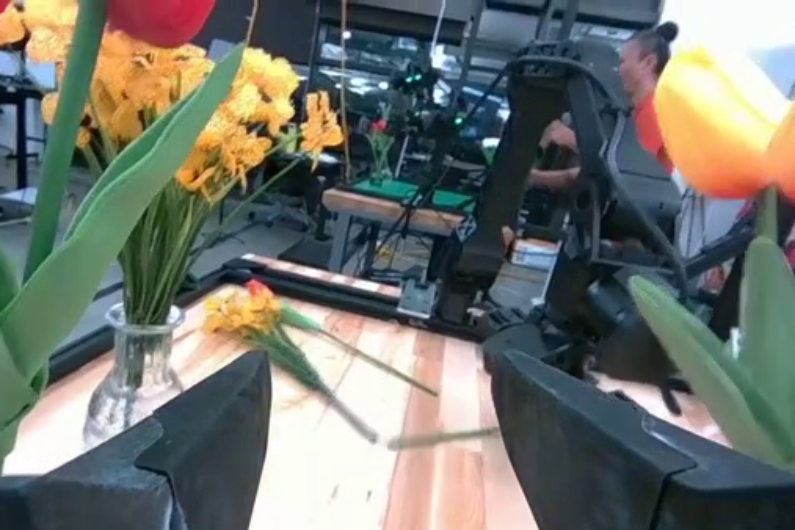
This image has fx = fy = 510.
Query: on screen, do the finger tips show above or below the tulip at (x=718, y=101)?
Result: The finger tips appear below the tulip at (x=718, y=101) in the photo.
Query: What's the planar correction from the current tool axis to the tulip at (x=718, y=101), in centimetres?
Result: Move 9.5 centimetres right and 5.6 centimetres up.
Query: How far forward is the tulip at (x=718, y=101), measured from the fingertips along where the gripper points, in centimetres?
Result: 5.2 centimetres or so.
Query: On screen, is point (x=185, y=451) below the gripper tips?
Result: Yes.
